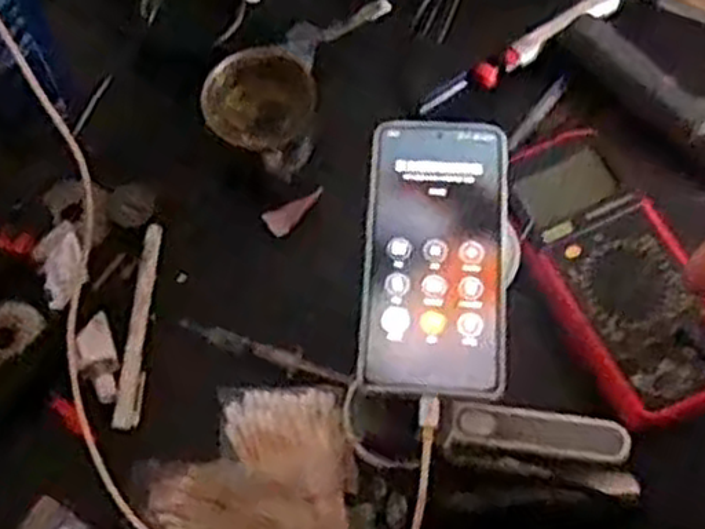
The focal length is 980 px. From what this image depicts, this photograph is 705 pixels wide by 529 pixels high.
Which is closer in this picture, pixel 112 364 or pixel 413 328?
pixel 413 328

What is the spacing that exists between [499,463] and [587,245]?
148 mm

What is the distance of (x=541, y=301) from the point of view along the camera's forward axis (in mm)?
592

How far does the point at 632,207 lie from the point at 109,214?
1.060 ft

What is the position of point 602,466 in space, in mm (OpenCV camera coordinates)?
(140, 113, 549)

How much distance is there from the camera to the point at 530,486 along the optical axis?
53.4 centimetres

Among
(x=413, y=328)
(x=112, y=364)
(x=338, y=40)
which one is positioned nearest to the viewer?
(x=413, y=328)

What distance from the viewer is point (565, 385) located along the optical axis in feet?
1.917

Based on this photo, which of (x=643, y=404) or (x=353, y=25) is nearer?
(x=643, y=404)

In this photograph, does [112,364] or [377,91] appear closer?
[112,364]

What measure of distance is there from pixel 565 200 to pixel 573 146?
39mm

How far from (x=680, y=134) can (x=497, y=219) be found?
0.530 feet

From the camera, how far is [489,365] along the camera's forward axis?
51.8 cm

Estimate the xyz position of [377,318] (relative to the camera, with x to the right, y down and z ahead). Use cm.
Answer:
(1.4, 2.9, 52.9)

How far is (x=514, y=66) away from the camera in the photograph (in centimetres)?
66.1

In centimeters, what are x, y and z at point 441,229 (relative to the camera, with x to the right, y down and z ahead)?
(4.9, -2.0, 54.6)

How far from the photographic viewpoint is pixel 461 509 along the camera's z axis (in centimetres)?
54.3

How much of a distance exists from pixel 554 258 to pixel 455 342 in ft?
0.329

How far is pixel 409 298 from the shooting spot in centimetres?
53.2

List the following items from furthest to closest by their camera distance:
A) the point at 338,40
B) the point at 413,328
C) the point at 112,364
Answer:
the point at 338,40
the point at 112,364
the point at 413,328

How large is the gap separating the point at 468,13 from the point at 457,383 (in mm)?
336

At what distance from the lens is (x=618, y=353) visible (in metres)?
0.570

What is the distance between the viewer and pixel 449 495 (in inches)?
21.31
